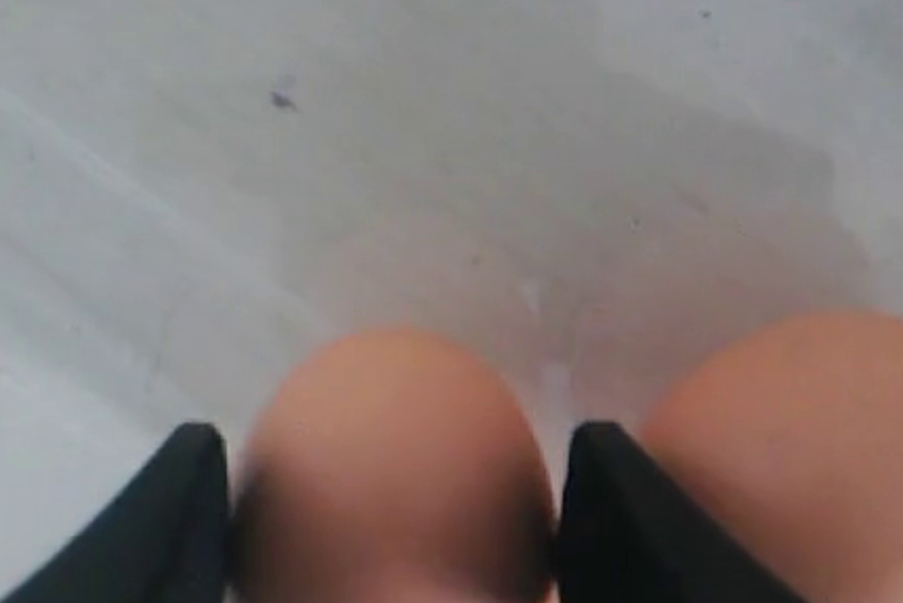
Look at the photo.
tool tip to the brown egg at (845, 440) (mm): 48
